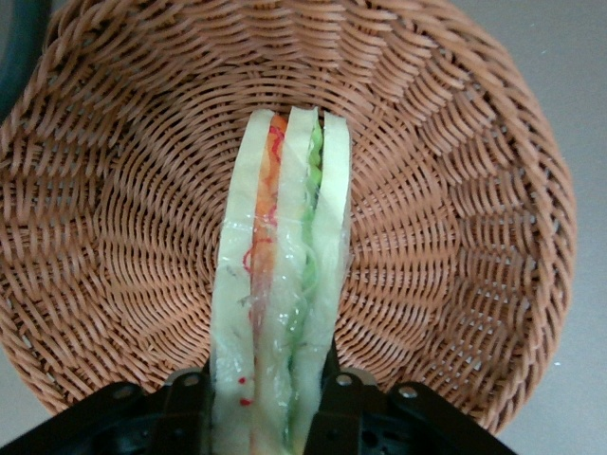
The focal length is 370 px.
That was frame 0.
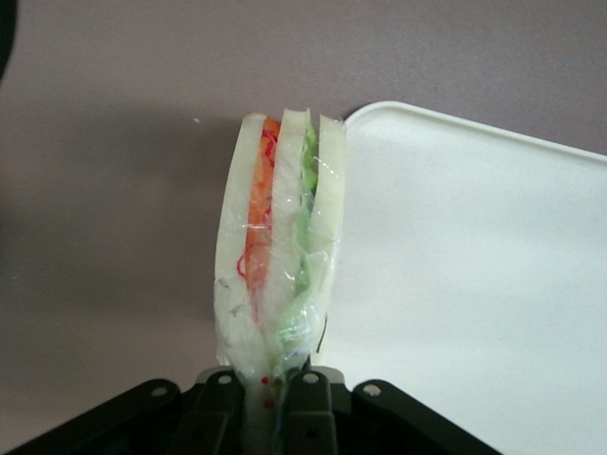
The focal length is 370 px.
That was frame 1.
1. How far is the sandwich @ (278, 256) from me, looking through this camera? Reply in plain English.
Estimated at 0.127 meters.
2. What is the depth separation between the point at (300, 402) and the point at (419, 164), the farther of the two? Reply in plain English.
Estimated 0.136 meters.
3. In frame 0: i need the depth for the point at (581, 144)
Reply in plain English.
Close to 0.203 meters.
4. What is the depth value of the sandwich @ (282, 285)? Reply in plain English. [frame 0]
The depth is 0.134 meters.
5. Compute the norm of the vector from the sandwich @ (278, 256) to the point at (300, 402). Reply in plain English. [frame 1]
About 0.047 meters apart.
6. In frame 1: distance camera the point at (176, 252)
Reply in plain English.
Close to 0.259 meters.
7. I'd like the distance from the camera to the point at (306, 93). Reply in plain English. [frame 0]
Its depth is about 0.193 meters.
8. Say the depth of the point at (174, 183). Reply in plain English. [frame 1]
I'd say 0.243 meters.
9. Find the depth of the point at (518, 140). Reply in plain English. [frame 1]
Approximately 0.235 meters.
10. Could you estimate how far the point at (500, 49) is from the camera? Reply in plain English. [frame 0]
The camera is 0.144 meters from the point at (500, 49).
